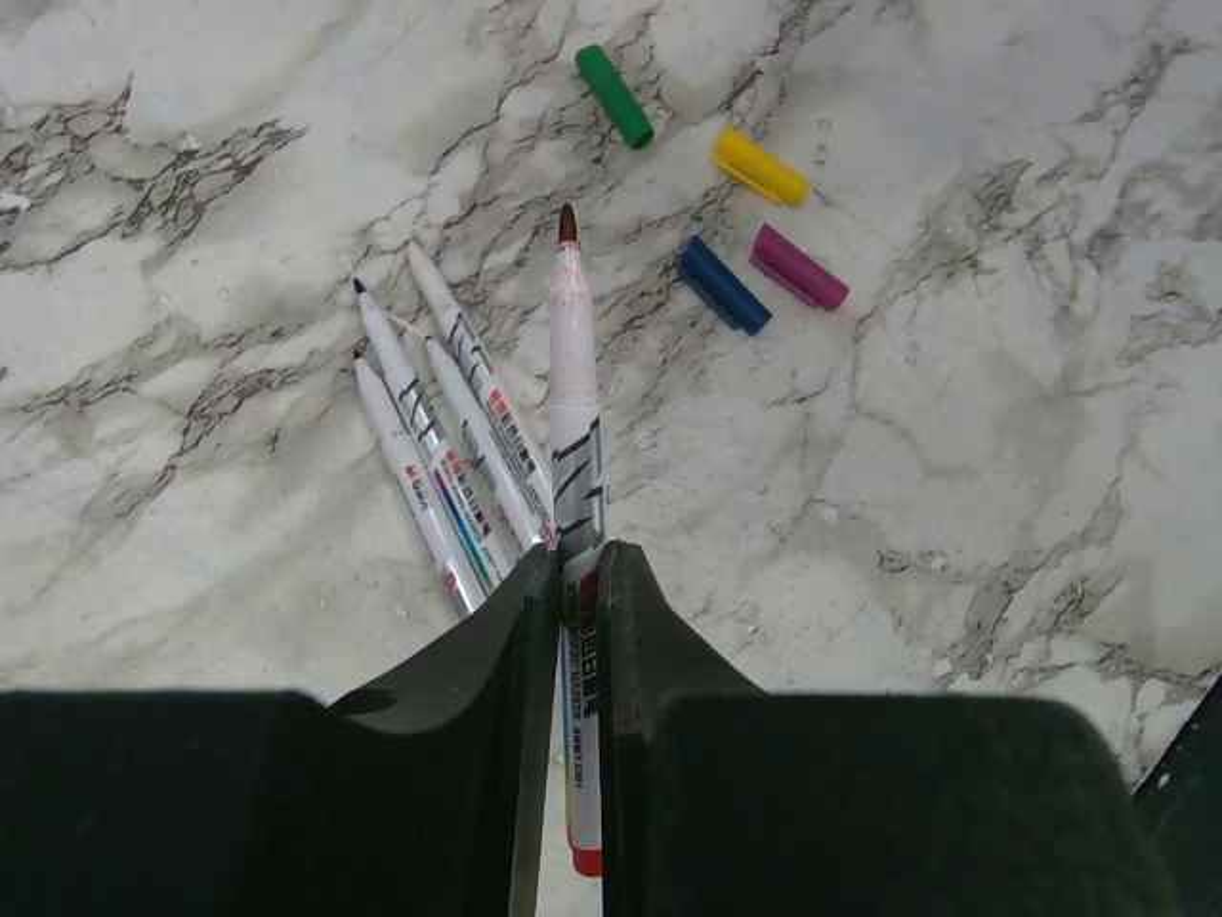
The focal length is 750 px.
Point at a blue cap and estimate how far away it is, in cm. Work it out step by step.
Position in the image: (701, 268)
Opposite edges: (683, 251), (760, 328)
Apparent span = sqrt((760 - 683)^2 + (328 - 251)^2) = 109 px
Actual span ≈ 4.0 cm
Distance = focal length * actual span / apparent span = 750 * 4.0 / 109 = 27.5 cm
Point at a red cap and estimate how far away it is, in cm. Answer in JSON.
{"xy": [587, 860], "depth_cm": 15.7}
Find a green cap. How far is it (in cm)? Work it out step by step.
Position in the image: (608, 86)
Opposite edges: (583, 48), (645, 144)
Apparent span = sqrt((645 - 583)^2 + (144 - 48)^2) = 114 px
Actual span ≈ 4.4 cm
Distance = focal length * actual span / apparent span = 750 * 4.4 / 114 = 28.9 cm
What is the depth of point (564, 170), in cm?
28.1
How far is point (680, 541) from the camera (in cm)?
25.7
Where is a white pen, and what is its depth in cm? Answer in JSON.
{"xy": [461, 581], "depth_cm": 23.0}
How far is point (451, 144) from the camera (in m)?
0.273
